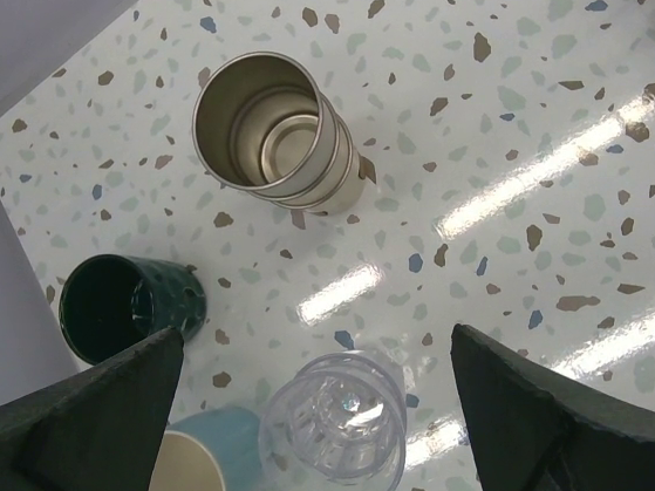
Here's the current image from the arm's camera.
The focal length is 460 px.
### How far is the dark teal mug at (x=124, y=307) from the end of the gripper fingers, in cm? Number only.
33.3

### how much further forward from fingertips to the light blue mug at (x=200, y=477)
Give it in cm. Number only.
2.0

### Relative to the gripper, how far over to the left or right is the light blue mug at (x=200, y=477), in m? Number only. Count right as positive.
-0.094

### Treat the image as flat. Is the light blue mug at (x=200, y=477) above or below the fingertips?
below

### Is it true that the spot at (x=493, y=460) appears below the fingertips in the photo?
yes

